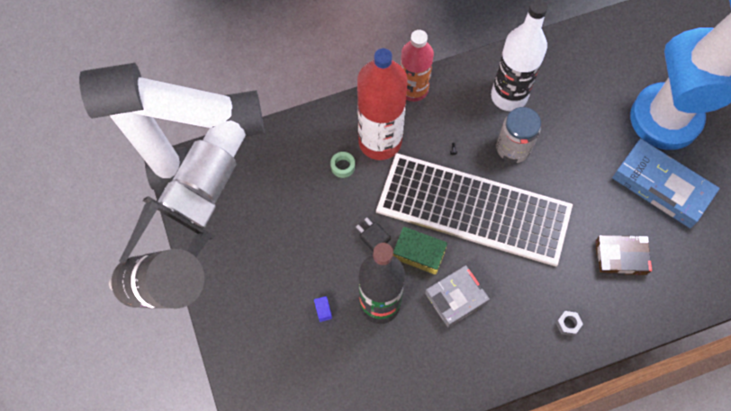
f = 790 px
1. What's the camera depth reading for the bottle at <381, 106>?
Around 1.39 metres
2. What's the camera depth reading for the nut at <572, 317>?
Around 1.45 metres
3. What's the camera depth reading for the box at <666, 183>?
Around 1.53 metres
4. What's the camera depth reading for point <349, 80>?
Around 2.48 metres
